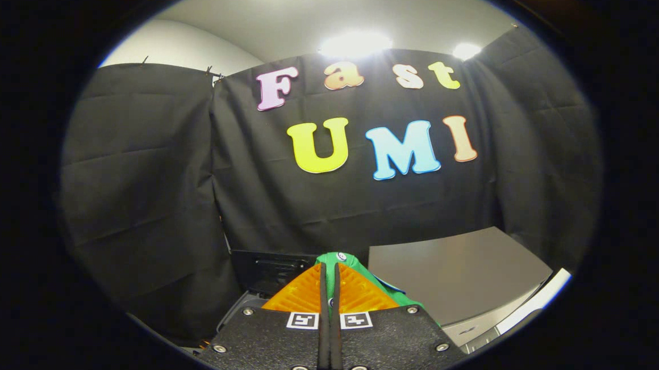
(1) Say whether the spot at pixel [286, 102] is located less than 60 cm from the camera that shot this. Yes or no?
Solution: No
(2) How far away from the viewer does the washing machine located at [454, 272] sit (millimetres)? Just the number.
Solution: 260
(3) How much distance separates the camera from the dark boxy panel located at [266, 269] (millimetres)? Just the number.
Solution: 475
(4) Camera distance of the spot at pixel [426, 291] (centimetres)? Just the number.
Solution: 23.7
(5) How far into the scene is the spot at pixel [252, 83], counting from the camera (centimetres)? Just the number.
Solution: 91.9
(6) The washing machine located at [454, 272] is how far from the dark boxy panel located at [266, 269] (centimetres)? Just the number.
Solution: 48.6
